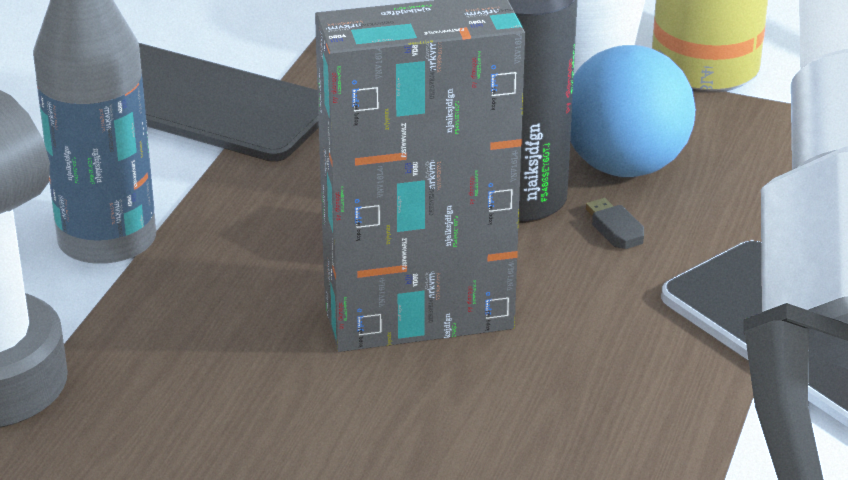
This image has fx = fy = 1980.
The ball near [630, 111] lies at roughly 105.6 centimetres from the camera.
Weighing the phone near [226, 105] against the surface at [394, 197] for camera distance, the nearer is the surface at [394, 197].
From the camera, the surface at [688, 132] is more distant than the surface at [39, 325] by 14.3 centimetres.
The USB stick near [616, 224] lies at roughly 105.0 centimetres from the camera.
